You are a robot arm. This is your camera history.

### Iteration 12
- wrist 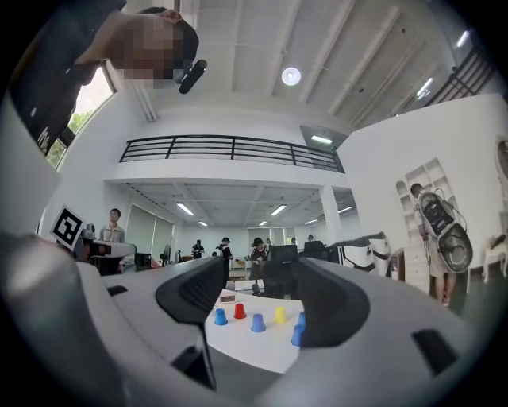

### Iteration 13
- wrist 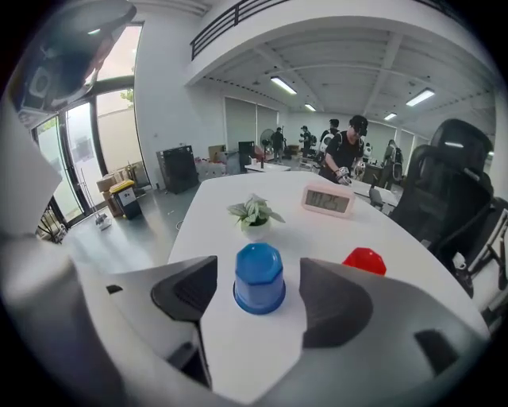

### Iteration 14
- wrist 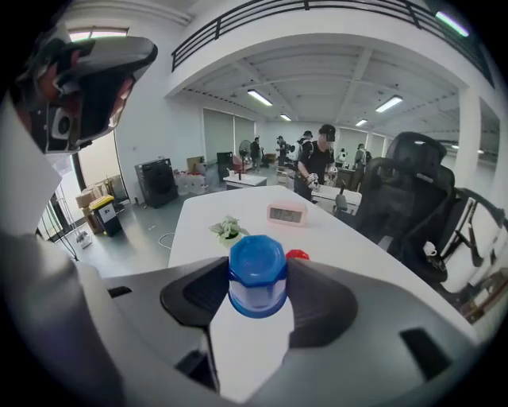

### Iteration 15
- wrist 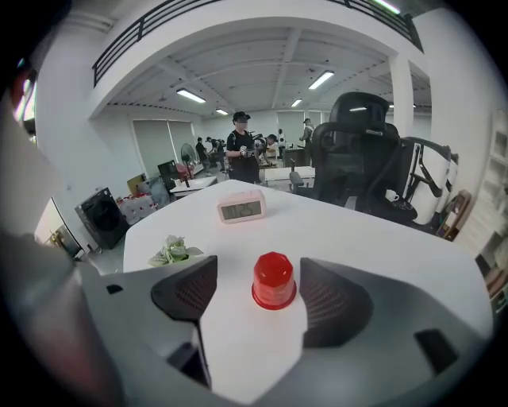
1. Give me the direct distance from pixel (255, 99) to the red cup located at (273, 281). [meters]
Approximately 5.34 m
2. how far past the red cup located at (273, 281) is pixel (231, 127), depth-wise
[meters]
Approximately 4.71 m
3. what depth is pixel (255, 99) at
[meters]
Approximately 3.75 m
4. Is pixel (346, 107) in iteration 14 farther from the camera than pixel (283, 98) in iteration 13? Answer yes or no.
No
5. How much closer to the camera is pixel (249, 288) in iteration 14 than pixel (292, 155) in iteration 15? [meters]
3.77 m
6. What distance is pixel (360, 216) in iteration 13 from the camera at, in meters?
Approximately 0.28 m
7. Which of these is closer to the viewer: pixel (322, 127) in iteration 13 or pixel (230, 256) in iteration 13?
Pixel (230, 256) in iteration 13
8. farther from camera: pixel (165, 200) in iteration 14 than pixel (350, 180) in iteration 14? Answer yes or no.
No
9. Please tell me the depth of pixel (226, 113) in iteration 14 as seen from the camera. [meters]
Approximately 3.78 m
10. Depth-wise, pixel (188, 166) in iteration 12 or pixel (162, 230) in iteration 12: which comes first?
Pixel (188, 166) in iteration 12
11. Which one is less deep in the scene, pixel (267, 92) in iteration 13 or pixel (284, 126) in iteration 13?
Pixel (267, 92) in iteration 13
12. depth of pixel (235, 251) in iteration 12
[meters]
Approximately 5.79 m
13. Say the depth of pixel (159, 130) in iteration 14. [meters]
Approximately 2.11 m
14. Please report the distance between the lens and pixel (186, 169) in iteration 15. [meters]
Approximately 3.72 m
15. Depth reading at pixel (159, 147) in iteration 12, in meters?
Approximately 2.25 m
